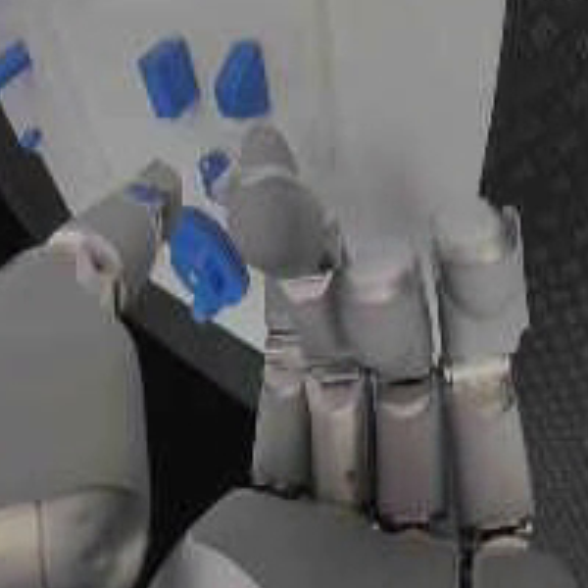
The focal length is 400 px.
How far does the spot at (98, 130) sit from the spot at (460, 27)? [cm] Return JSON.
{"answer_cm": 21.9}

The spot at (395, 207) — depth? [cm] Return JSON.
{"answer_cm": 14.6}

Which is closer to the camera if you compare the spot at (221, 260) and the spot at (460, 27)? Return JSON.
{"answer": "spot at (460, 27)"}

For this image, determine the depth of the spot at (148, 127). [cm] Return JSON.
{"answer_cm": 19.6}

